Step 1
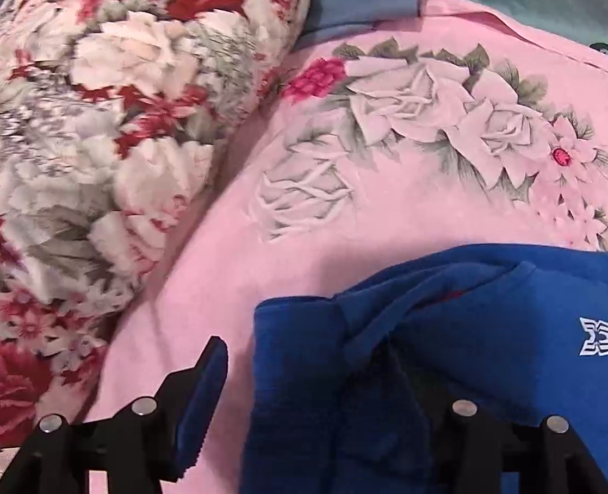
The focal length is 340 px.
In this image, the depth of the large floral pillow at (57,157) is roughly 4.9 inches.
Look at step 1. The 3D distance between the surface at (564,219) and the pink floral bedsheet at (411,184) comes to 3.8 inches.
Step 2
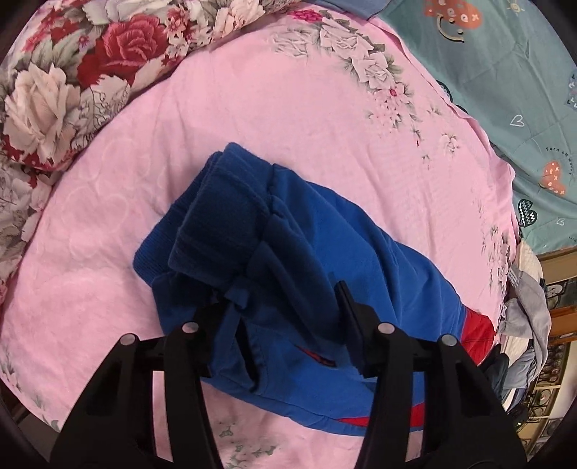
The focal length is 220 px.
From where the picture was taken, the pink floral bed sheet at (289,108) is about 8.0 inches away.
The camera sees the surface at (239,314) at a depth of 4.1 inches.
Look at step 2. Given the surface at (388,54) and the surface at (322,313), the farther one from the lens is the surface at (388,54).
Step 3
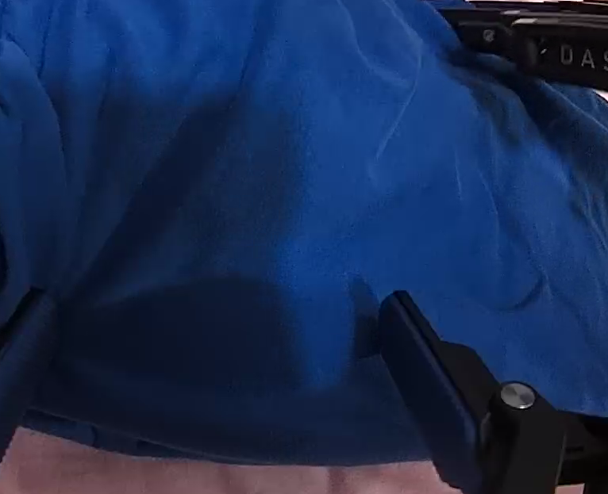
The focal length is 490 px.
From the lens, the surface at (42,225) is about 3.6 inches away.
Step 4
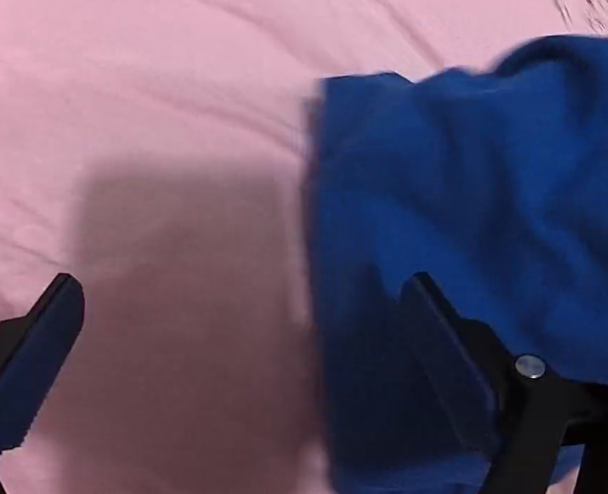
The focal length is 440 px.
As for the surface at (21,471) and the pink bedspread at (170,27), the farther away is the pink bedspread at (170,27).
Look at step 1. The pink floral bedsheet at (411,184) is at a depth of 7.2 inches.
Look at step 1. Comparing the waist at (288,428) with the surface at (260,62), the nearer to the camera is the waist at (288,428).
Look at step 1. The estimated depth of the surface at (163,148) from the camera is 6.4 inches.
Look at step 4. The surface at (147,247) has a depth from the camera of 7.1 inches.
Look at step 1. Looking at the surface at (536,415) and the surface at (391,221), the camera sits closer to the surface at (536,415).
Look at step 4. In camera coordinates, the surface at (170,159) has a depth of 7.8 inches.
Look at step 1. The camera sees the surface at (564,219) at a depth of 5.8 inches.
